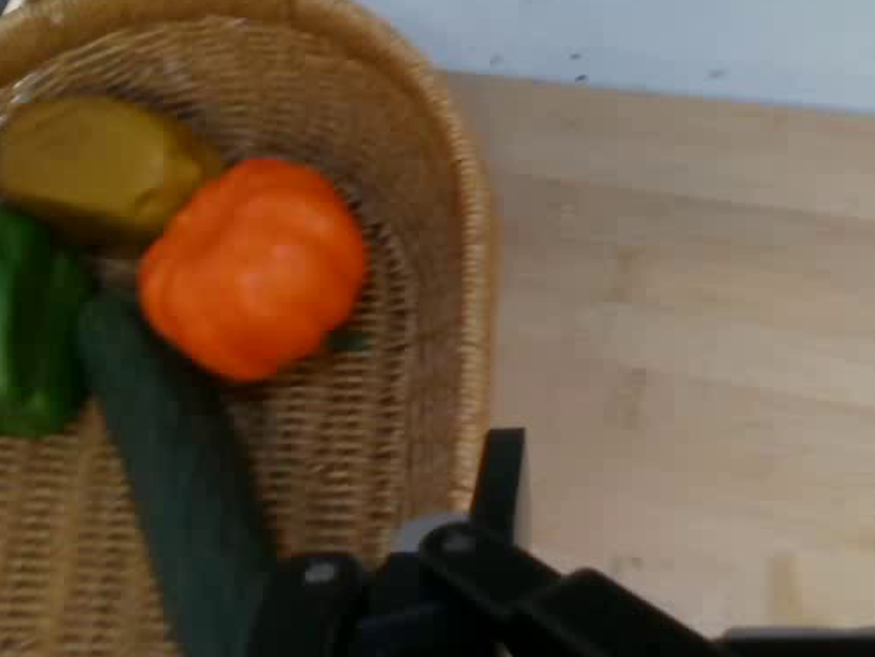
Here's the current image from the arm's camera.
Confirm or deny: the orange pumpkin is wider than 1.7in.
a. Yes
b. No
a
